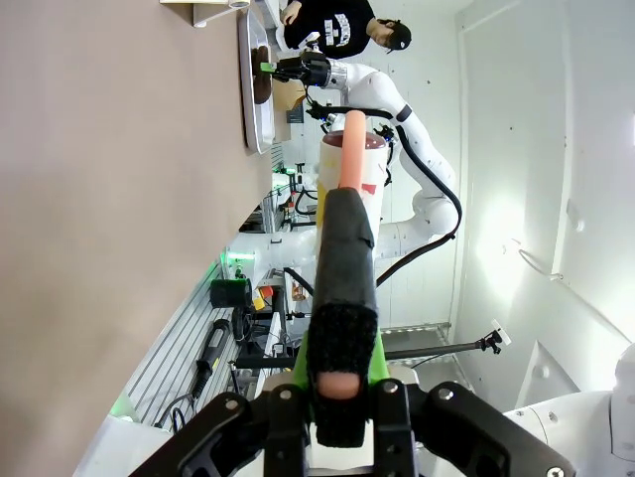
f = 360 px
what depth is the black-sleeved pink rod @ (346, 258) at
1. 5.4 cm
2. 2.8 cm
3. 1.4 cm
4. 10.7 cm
4
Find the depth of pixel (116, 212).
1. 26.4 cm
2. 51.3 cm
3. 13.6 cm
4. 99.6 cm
1
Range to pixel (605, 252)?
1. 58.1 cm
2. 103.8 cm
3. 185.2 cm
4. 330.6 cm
3
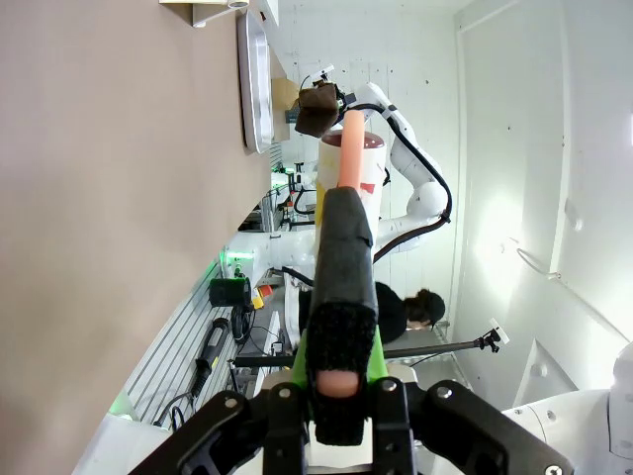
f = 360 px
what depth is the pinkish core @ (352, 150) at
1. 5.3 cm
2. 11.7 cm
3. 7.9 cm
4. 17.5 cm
4
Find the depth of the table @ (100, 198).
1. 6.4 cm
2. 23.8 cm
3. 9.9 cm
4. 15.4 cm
2
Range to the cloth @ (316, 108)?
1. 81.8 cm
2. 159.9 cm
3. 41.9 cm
1
